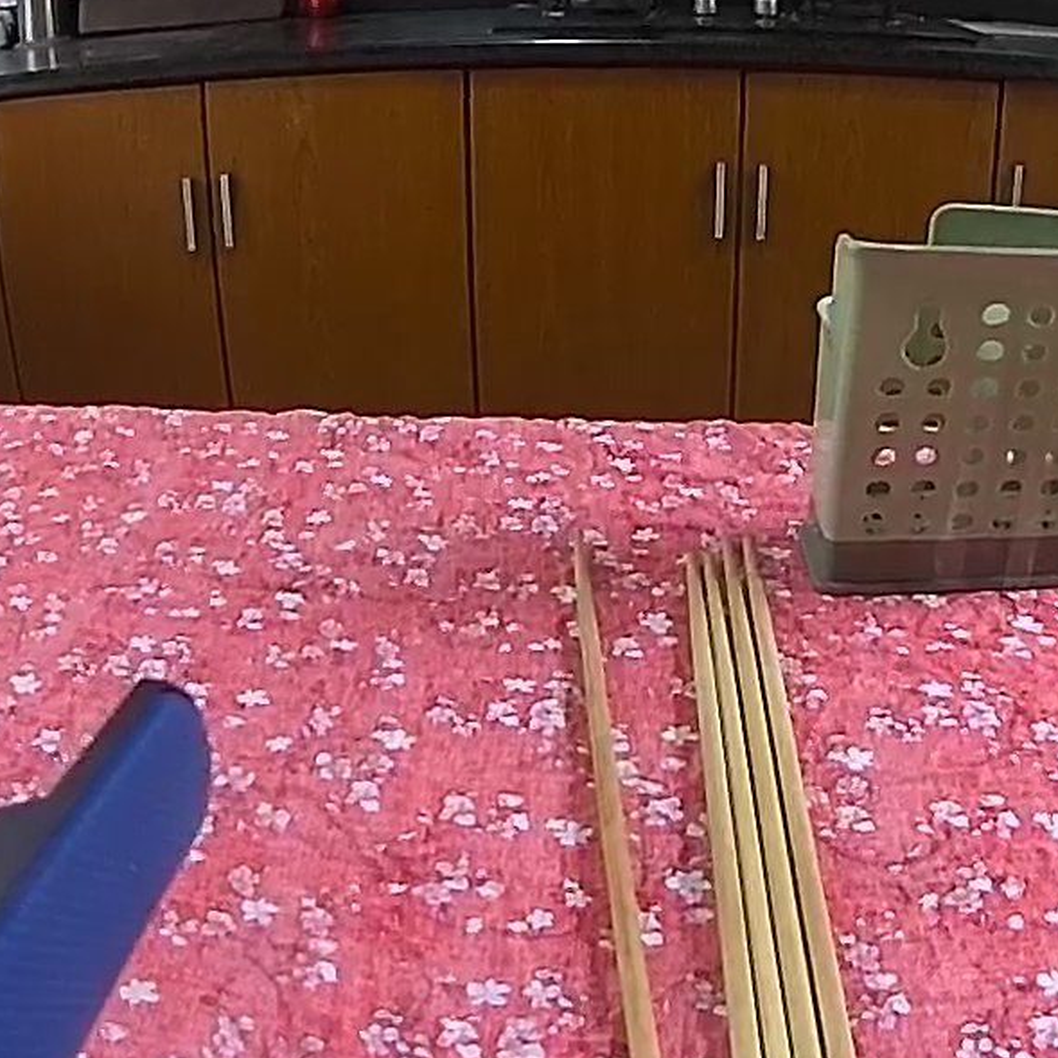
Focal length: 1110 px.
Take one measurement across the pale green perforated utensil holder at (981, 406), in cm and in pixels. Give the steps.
Actual size ≈ 15.9 cm
Edges: (976, 589), (1005, 204)
Size in pixels = √((1005 − 976)² + (589 − 204)²) = 386 px
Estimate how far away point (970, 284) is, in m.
0.385
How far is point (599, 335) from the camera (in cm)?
161.1
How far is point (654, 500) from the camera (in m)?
0.504
